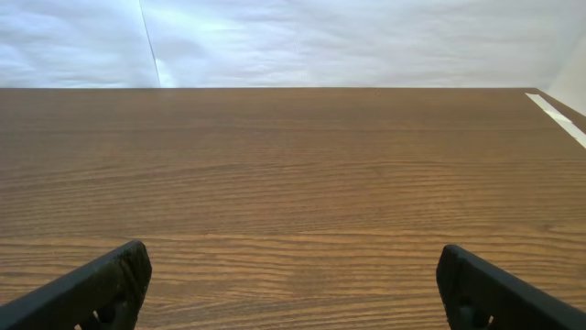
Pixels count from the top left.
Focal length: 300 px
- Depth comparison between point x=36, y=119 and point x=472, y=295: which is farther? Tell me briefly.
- Checking point x=36, y=119 against point x=472, y=295, the farther from the camera turns out to be point x=36, y=119.
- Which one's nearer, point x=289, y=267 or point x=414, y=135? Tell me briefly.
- Of point x=289, y=267 and point x=414, y=135, nearest the camera position is point x=289, y=267.
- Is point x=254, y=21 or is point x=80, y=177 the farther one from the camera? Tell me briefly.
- Of point x=254, y=21 and point x=80, y=177, the one sitting further away is point x=254, y=21.
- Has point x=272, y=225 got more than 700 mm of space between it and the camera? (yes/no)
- no
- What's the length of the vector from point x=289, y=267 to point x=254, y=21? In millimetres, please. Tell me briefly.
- Going straight from point x=289, y=267 to point x=254, y=21 covers 438 mm.
